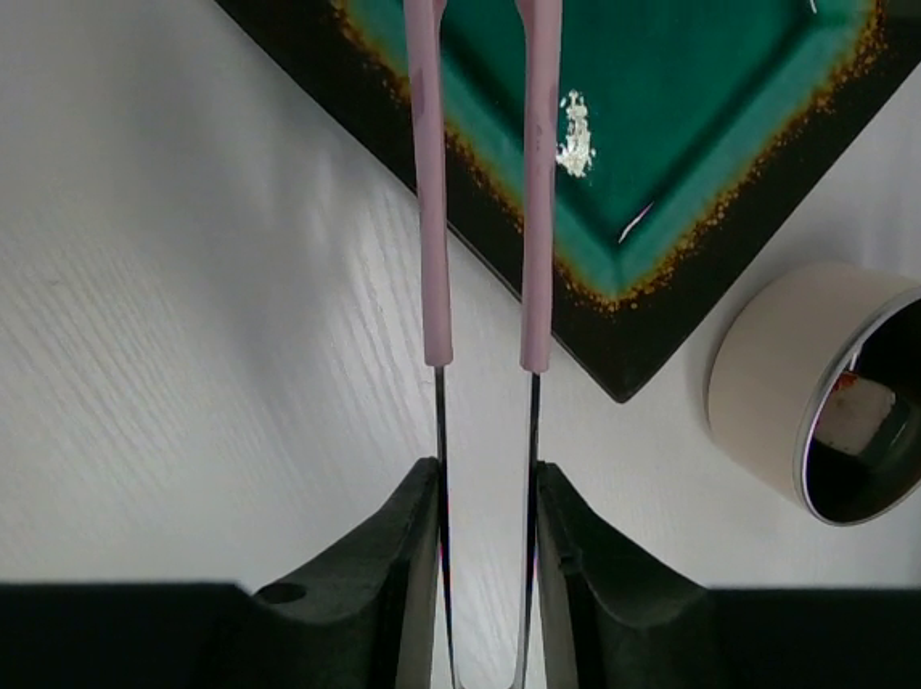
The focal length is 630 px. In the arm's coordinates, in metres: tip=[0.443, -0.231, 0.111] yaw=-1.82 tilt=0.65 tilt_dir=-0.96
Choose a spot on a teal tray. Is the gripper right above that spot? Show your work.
Teal tray: pixel (725, 103)
Where the gripper would land: (379, 352)
Gap right in the image ≈ 0.138 m
Gap up in the image ≈ 0.087 m
Image right, in the arm's axes = (cos(yaw), sin(yaw)) = (cos(-1.82), sin(-1.82)) = (-0.247, -0.969)
Image up, in the arm's axes = (-sin(yaw), cos(yaw)) = (0.969, -0.247)
Move = gap right × image right + gap up × image up = 0.138 × (-0.247, -0.969) + 0.087 × (0.969, -0.247) = (0.050, -0.155) m
New position = tip + move = (0.443, -0.231) + (0.050, -0.155) = (0.493, -0.386) m
Length of the move = √(0.050² + (-0.155)²) = 0.163 m
Lined up (within 0.02 m)? 0.163 ≥ 0.02, so no
